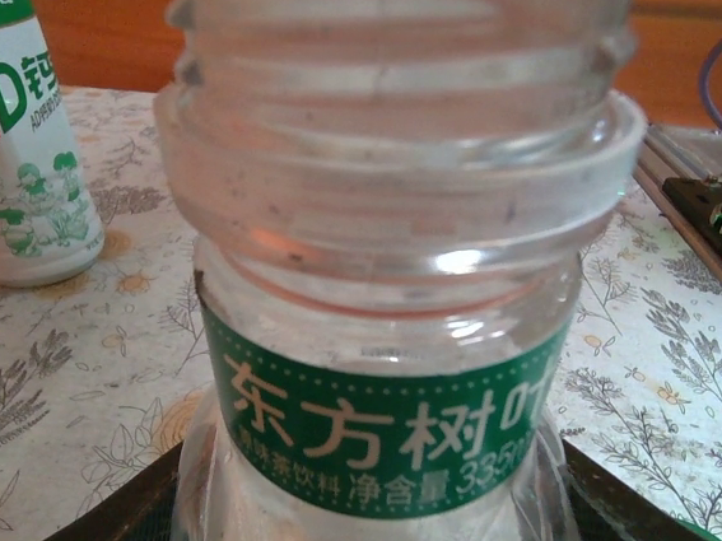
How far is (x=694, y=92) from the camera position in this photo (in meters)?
0.581

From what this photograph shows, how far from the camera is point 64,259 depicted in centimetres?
26.4

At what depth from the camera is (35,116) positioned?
231 mm

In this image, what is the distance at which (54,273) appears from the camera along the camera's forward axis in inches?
10.37

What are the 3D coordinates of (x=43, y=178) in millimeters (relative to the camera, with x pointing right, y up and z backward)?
(-155, 45, -242)

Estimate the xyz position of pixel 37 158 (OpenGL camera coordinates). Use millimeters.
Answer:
(-155, 54, -237)

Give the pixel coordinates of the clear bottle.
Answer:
[389,358]

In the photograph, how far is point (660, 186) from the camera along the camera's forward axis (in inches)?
17.11

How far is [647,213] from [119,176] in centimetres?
41.8

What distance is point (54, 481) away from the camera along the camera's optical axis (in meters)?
0.172

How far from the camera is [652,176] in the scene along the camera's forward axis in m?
0.454

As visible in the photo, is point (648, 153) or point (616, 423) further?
point (648, 153)

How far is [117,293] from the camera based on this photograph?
10.44 inches

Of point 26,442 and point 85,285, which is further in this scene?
point 85,285

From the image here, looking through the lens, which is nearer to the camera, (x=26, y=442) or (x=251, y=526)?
(x=251, y=526)

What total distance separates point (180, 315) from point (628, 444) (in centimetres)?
21.4

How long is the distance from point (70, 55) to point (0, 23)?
0.533m

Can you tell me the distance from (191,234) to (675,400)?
11.12 inches

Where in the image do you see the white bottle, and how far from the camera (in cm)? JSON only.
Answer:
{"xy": [13, 167], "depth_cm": 23.1}
